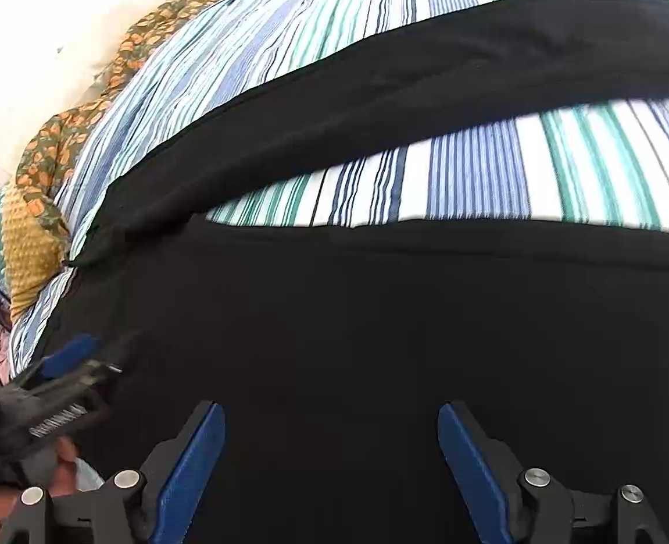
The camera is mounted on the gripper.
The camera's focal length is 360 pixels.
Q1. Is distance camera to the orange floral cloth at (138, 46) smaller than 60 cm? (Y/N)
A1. N

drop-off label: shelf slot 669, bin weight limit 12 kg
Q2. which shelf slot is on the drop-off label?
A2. the label says shelf slot 669.

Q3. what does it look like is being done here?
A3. someone seems to be handling or folding a black piece of fabric on a bed using grippers.

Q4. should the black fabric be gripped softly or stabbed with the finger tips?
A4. softly

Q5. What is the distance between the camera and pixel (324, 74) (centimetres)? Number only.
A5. 29.0

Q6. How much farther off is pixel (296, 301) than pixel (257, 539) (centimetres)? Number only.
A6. 6.0

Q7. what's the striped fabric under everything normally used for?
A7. covering a bed

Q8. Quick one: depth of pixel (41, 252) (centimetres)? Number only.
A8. 49.8

